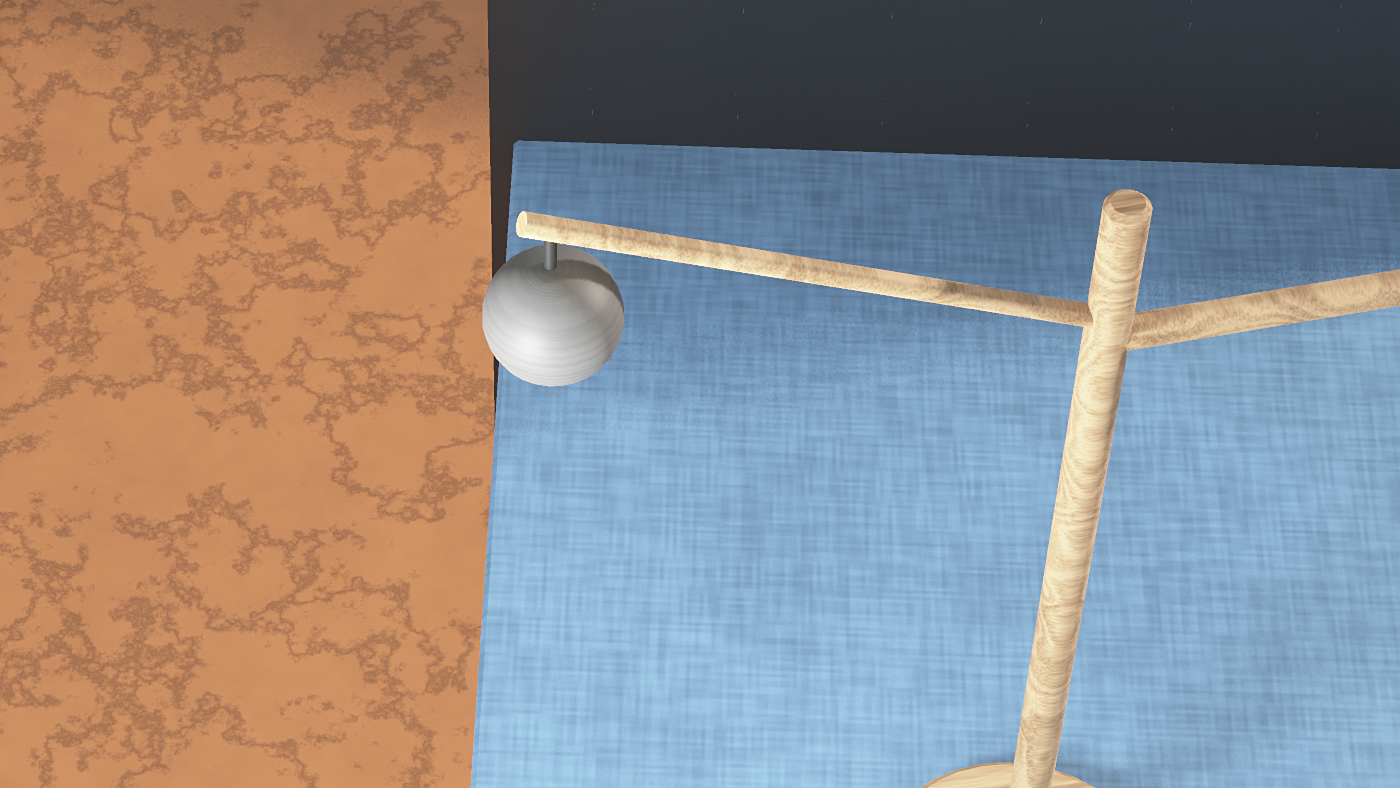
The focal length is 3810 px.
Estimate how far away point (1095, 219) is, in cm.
157.6
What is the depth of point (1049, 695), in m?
1.25
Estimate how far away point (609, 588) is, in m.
1.44
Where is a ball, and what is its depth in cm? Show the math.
Pixel: (553, 316)
Edges: (482, 315), (623, 315)
Size in pixels = 623 − 482 = 141 px
Physical size ≈ 3.9 cm
Distance = focal length × physical size ÷ size in pixels = 3810 × 3.9 ÷ 141 = 105.4 cm
